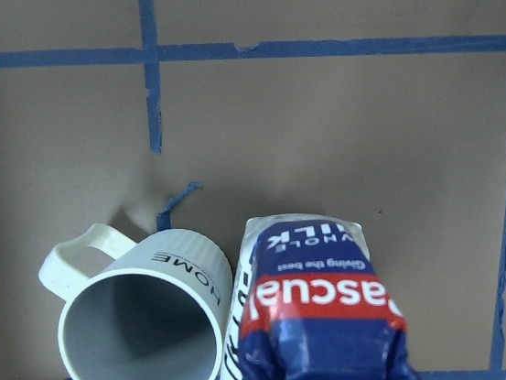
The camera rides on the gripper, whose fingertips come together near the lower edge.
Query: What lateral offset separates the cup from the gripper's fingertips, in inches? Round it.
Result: 4 in left.
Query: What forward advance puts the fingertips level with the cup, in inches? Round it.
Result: 5 in.
